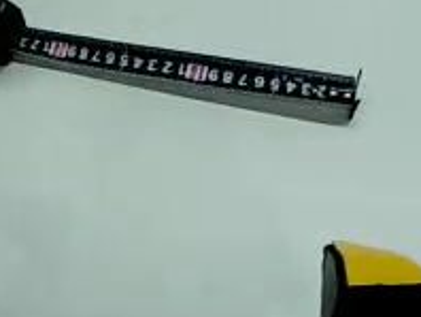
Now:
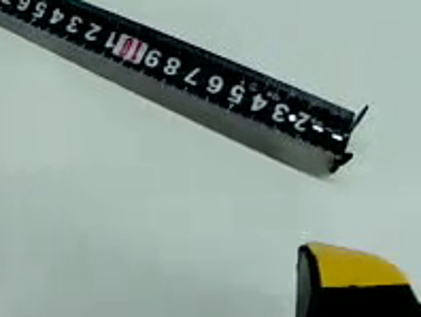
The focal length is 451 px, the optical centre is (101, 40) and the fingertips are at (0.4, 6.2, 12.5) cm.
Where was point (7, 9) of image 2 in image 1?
[98, 65]
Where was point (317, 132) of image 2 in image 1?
[333, 95]
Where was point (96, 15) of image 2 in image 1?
[167, 55]
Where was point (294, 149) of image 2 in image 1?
[319, 110]
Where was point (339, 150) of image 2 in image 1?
[351, 101]
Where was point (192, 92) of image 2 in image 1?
[244, 90]
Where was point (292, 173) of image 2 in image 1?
[316, 126]
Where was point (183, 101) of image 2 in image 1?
[240, 97]
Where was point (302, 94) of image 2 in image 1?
[317, 74]
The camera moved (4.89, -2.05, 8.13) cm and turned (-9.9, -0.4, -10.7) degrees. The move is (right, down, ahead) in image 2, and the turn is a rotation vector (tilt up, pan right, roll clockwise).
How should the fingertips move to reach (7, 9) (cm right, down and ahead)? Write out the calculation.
In image 1: (98, 65)
Lens distortion: small
With the camera's turn undone = (98, 65) rotated by (9.9, 0.4, 10.7) degrees = (104, -13)
Parallax in x = 104 - 7 = 97 px
Pixels from centre = 104 - 101 = 3 px
Depth = (focal length * move right - pixels from centre * move ahead) / parallax = (451 * 4.89 - 3 * 8.13) / 97 = (2205.39 - 24.39) / 97 = 2181 / 97 = 22.5 cm
Right of the camera = (x - centre x) * depth / focal length = (7 - 101) * 22.5 / 451 = -4.7 cm
Down from the camera = (y - centre y) * depth / focal length = (9 - 40) * 22.5 / 451 = -1.5 cm
Offset = (right, down, depth) - fingertips = (-4.7, -1.5, 22.5) - (0.4, 6.2, 12.5) = (-5.1, -7.7, 10.0) cm
Between the fingers? no
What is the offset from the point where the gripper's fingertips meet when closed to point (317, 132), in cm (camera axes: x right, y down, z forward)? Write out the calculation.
In image 1: (333, 95)
Lens distortion: too large to triangulate
Estimated depth ~ 16.3 cm
Right of the camera ~ 8.6 cm
Down from the camera ~ 3.7 cm
Offset = (right, down, depth) - fingertips = (8.6, 3.7, 16.3) - (0.4, 6.2, 12.5) = (8.2, -2.5, 3.8) cm
Between the fingers? no
